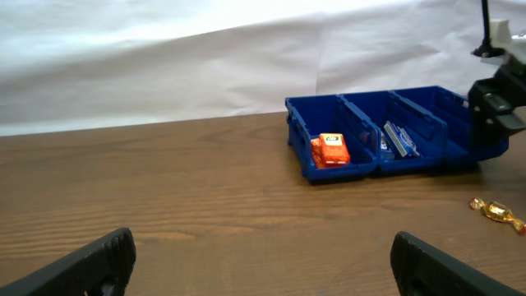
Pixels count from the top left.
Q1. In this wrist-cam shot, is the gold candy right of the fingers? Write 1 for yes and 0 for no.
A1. 1

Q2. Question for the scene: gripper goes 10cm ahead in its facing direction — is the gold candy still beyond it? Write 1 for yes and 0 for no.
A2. 1

